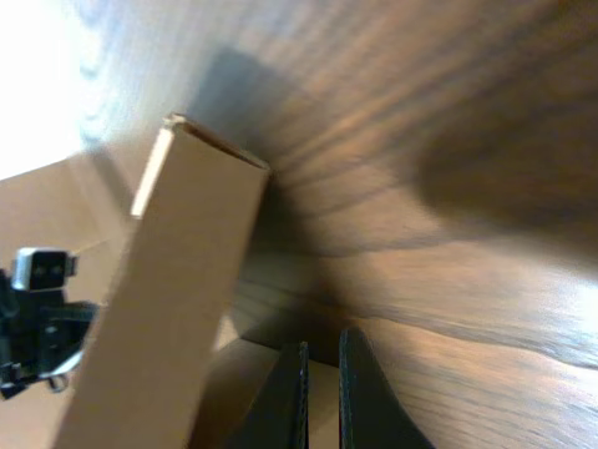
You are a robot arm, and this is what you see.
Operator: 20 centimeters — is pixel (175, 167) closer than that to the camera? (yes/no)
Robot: Yes.
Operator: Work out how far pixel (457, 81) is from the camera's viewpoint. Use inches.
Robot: 3.2 inches.
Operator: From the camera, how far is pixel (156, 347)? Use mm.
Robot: 129 millimeters.
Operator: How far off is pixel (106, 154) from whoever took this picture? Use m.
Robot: 0.453 meters.
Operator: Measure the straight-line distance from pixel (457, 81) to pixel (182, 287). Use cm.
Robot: 10.2 centimeters.
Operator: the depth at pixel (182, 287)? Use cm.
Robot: 13.5 centimeters.
